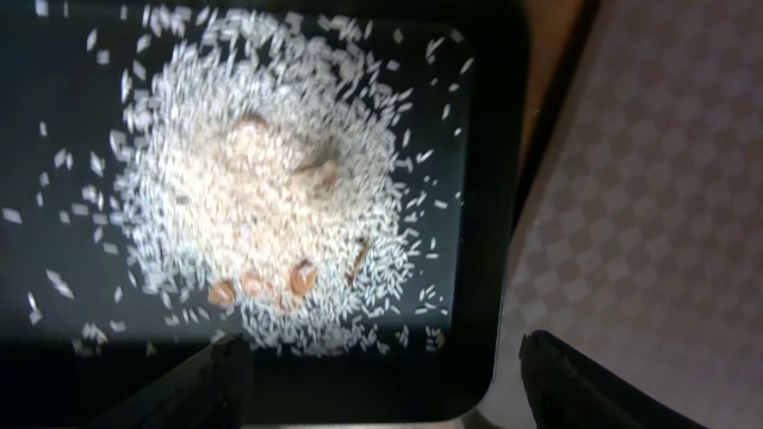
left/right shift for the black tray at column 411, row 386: 1.4 cm right
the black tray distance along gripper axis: 6.4 cm
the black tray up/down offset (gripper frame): 8.9 cm down
